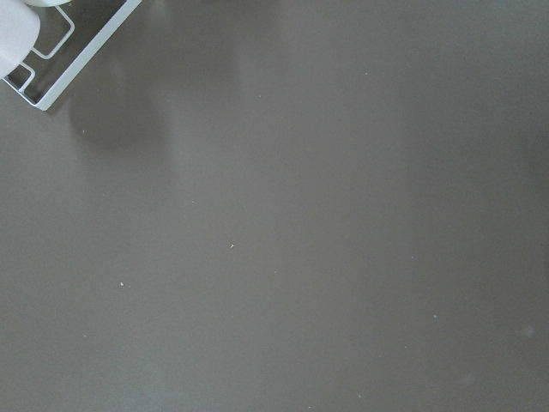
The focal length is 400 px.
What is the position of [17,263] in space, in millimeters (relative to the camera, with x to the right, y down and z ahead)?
(-218, 46, 337)

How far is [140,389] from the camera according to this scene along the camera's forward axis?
0.322 meters

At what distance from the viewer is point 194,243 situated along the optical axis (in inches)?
12.95

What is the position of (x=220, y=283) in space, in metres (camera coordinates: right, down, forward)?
(-0.045, 0.061, 0.325)

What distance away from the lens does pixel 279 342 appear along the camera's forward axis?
12.58 inches

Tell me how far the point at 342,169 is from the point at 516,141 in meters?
0.147

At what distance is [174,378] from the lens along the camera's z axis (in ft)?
1.054

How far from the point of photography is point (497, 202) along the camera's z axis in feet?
1.070

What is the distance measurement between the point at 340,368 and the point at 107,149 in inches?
10.52

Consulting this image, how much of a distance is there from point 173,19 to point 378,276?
0.288 metres

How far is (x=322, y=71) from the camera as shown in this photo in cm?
34.2

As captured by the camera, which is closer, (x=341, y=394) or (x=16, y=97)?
(x=341, y=394)

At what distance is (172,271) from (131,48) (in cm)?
20.4

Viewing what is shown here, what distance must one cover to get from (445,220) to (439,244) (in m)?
0.020

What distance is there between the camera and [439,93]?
0.337 meters

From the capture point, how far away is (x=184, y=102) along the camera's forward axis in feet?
1.140

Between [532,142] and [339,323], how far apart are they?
0.718 feet

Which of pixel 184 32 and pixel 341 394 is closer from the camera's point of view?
pixel 341 394

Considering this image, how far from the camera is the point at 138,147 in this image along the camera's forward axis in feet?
1.132

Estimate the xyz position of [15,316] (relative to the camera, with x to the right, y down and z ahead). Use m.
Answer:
(-0.217, 0.090, 0.332)
